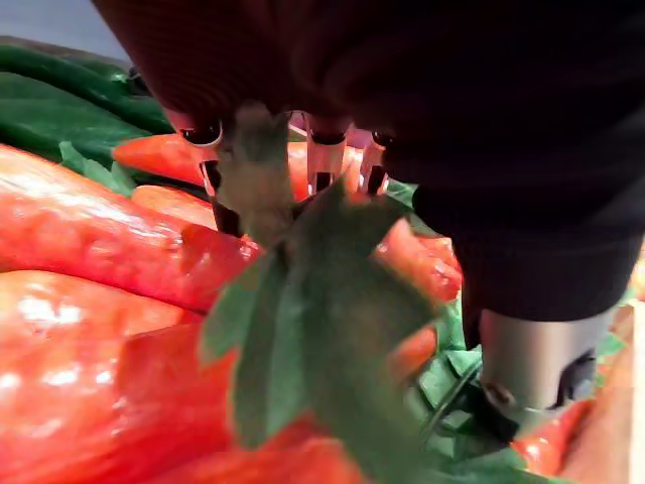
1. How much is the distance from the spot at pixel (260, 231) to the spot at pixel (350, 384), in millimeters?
65
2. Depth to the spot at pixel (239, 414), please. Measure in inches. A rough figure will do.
4
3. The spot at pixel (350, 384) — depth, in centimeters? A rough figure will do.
10
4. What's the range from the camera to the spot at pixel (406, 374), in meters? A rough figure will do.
0.12
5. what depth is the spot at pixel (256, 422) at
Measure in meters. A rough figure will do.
0.09
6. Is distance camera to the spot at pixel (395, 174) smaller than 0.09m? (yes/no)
yes
